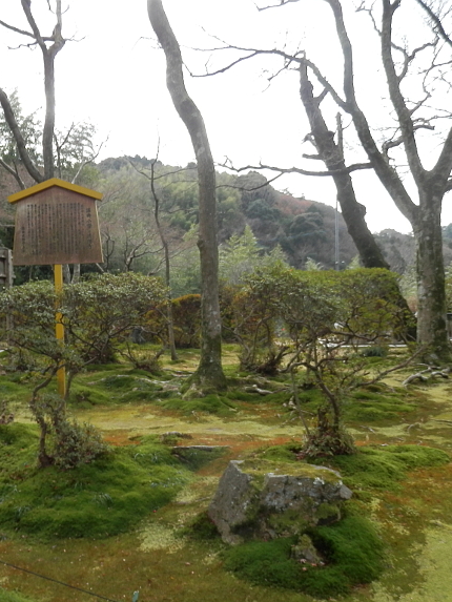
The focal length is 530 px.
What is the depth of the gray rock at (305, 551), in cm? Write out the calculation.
Edge pixels: (301, 534), (319, 565)
Actual size ≈ 22.7 cm
Size in pixels = √((319 − 301)² + (565 − 534)²) = 36 px
Depth = focal length × actual size ÷ size in pixels = 530 × 22.7 ÷ 36 = 334.2 cm
